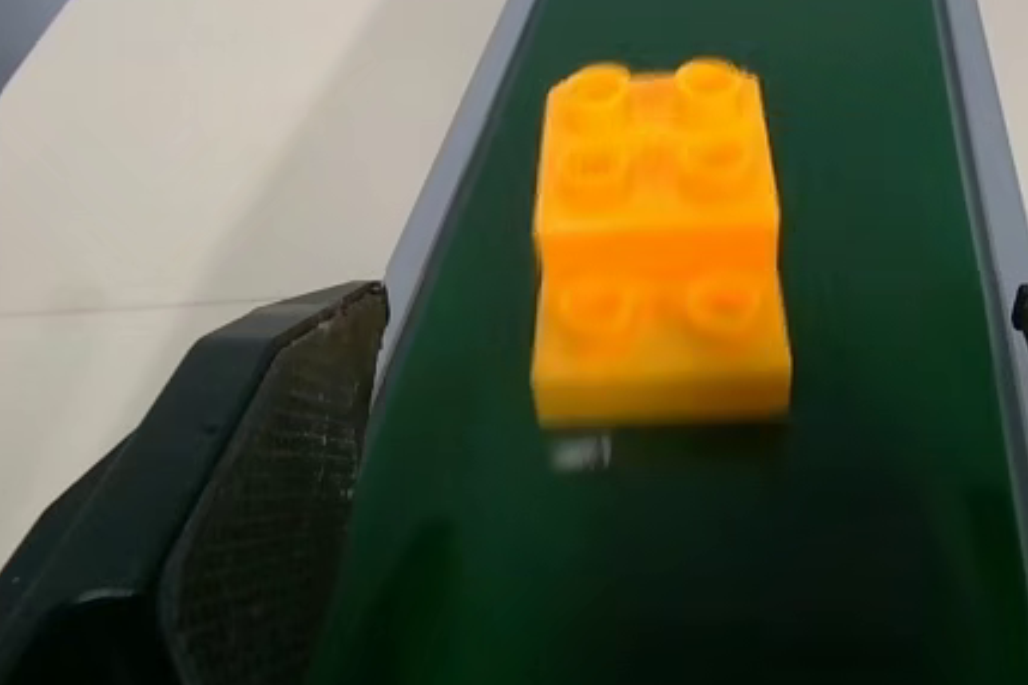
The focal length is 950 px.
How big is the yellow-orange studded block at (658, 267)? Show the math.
Physical span ≈ 4.6 cm
Opposite edges: (652, 72), (664, 421)
Span in pixels = √((664 - 652)² + (421 - 72)²) = 349 px
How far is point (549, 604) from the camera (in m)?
0.099
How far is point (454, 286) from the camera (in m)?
0.137
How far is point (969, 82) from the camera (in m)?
0.164
